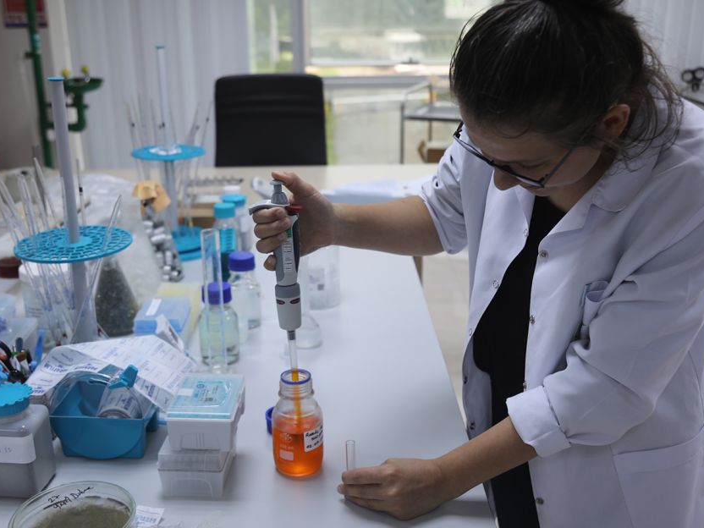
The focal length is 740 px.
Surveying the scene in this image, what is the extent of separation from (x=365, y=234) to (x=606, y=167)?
498 mm

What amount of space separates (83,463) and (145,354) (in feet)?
0.62

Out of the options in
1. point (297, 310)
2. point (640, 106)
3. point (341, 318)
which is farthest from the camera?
point (341, 318)

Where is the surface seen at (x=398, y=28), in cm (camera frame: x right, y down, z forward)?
(30, -150, 471)

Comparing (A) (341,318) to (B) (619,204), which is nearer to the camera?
(B) (619,204)

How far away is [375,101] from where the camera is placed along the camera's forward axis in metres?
4.89

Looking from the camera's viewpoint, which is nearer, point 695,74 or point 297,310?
point 297,310

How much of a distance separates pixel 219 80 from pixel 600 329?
2.47 metres

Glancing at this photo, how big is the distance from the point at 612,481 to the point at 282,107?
7.81 ft

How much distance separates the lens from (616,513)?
112cm

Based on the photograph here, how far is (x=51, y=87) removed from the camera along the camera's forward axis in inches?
46.8

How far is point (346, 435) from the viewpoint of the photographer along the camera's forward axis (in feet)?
3.95

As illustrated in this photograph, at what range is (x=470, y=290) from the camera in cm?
137

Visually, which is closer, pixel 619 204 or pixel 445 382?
pixel 619 204

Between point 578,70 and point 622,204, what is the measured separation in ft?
0.75

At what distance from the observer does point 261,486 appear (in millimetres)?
1078

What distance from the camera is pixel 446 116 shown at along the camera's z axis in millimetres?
4000

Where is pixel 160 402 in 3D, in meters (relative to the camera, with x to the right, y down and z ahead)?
(-0.29, 0.21, 1.13)

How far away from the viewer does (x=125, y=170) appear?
9.82ft

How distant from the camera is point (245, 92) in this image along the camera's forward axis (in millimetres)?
3130

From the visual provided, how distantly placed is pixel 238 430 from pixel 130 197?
1.07 m

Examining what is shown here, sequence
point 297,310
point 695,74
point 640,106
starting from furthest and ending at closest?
1. point 695,74
2. point 297,310
3. point 640,106

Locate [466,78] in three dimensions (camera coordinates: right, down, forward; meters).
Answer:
(0.14, -0.23, 0.91)
